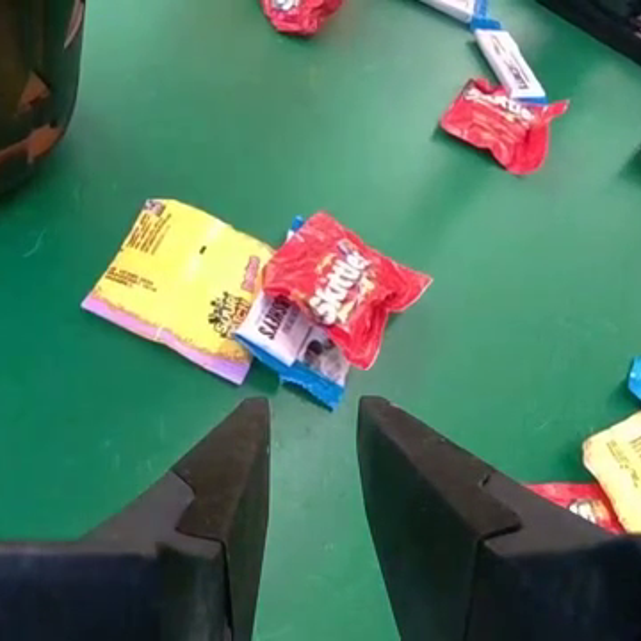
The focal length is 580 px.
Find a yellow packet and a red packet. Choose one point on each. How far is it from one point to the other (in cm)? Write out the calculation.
Yellow packet: at (175, 292), depth ≈ 27.8 cm
Red packet: at (499, 123), depth ≈ 39.8 cm
Difference across the image ≈ 24.0 cm
Depth difference = 39.8 - 27.8 = 12.0 cm
Distance = √(difference across the image² + depth difference²) = √(24.0² + 12.0²) = 26.8 cm
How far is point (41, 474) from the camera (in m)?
0.233
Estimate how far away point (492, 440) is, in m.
0.293
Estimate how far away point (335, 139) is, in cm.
36.7
